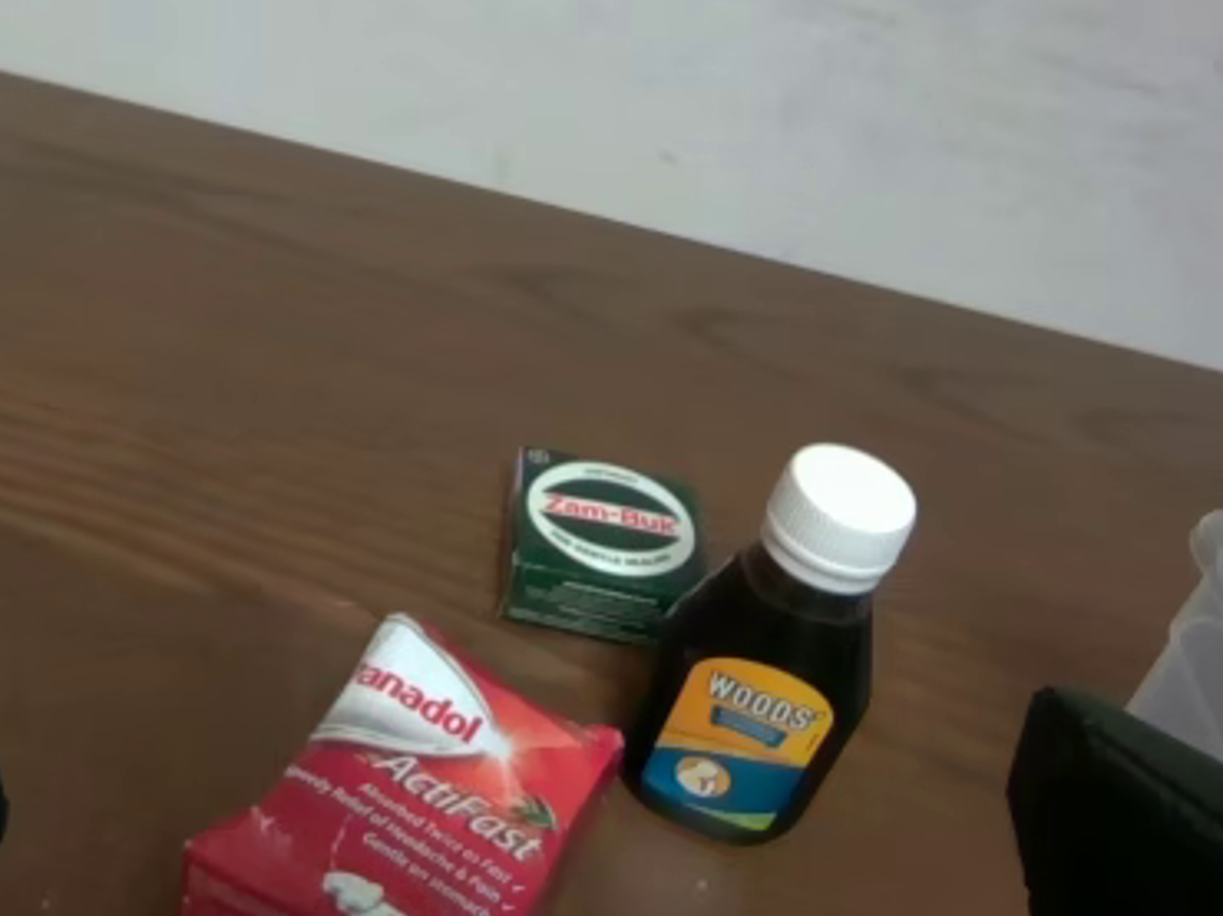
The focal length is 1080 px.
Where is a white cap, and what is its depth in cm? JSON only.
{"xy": [837, 530], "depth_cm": 23.0}
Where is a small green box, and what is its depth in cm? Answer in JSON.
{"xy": [599, 543], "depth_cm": 33.7}
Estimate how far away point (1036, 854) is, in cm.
9.2
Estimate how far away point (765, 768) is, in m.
0.27
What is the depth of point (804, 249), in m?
0.61
